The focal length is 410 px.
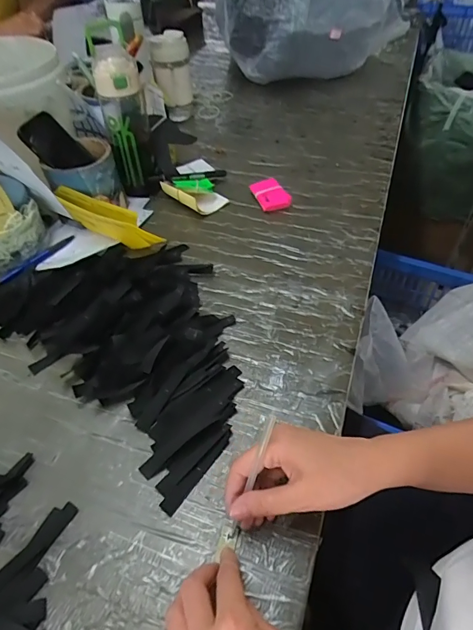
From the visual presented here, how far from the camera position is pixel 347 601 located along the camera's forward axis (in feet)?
1.402

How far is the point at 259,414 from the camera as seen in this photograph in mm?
433

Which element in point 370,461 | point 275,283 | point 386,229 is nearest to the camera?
point 370,461

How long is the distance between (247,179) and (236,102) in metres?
0.359

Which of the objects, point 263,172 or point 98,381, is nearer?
point 98,381

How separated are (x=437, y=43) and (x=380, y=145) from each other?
90.4cm

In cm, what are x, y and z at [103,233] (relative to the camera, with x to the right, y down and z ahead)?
(-20.4, -12.5, 63.2)

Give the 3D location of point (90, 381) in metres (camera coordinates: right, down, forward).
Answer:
(-0.159, 0.073, 0.448)

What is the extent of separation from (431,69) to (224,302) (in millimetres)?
1356

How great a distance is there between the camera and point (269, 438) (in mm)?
327

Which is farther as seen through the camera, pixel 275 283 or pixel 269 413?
pixel 275 283

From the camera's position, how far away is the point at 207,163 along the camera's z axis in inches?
30.00

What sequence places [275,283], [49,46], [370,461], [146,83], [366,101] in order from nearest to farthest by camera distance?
[370,461], [275,283], [49,46], [146,83], [366,101]

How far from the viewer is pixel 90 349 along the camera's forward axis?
48.3 centimetres

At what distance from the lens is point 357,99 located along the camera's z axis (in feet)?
3.139

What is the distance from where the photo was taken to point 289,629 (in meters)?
0.311

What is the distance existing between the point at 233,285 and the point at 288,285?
76mm

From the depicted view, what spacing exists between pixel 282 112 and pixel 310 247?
0.462 meters

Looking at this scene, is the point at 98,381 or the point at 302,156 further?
the point at 302,156

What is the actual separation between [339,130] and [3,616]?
3.101 feet

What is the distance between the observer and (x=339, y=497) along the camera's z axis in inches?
12.57

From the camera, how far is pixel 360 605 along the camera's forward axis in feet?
1.389

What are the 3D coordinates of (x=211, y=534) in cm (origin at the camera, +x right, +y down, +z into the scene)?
(-2.2, 19.2, 36.0)
